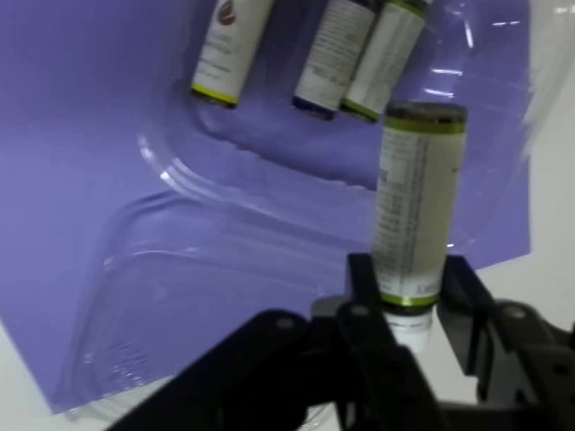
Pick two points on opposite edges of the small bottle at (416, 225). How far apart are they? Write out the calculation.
Actual span: about 2.3 cm
Endpoints: (374, 222), (450, 229)
Apparent span = sqrt((450 - 374)^2 + (229 - 222)^2) = 76 px
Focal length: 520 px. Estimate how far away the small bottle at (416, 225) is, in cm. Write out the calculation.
Distance from the camera = focal length * actual span / apparent span = 520 * 2.3 / 76 = 15.7 cm
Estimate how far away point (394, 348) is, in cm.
10.5
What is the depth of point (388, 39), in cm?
26.4
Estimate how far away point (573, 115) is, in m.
0.343
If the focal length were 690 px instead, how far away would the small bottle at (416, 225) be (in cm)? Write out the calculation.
Distance from the camera = focal length * actual span / apparent span = 690 * 2.3 / 76 = 20.9 cm
